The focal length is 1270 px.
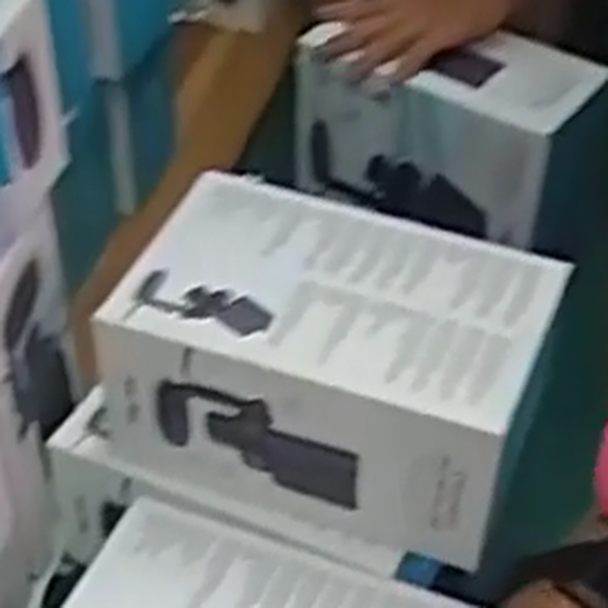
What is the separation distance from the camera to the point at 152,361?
2.291 ft

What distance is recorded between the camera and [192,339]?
0.680m

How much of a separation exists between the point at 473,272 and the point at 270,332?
0.122 metres

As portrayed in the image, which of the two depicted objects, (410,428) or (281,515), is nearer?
(410,428)

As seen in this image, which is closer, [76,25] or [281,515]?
[281,515]

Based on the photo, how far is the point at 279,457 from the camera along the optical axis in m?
0.707

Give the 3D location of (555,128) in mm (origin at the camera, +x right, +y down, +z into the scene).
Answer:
(193, -133, 993)

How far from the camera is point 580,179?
3.559ft

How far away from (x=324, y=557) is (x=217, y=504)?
72mm

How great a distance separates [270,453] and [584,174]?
0.504 m

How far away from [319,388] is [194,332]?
0.247 feet

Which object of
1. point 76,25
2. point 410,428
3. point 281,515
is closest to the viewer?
point 410,428

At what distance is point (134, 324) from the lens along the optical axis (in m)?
0.692

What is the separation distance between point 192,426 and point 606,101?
1.661ft

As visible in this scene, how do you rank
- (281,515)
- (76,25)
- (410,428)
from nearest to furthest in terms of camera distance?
(410,428), (281,515), (76,25)

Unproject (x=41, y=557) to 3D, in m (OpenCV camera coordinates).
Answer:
(-0.169, 0.163, 0.807)

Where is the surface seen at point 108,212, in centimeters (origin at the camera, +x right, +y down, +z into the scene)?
(-16.3, -7.5, 107.8)

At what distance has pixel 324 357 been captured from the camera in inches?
26.55

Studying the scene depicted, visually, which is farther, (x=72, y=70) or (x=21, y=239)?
(x=72, y=70)

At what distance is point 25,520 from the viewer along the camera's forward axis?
30.44 inches

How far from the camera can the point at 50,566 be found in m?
0.817

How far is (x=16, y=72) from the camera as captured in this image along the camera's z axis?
677 millimetres

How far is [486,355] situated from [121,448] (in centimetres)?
22.7
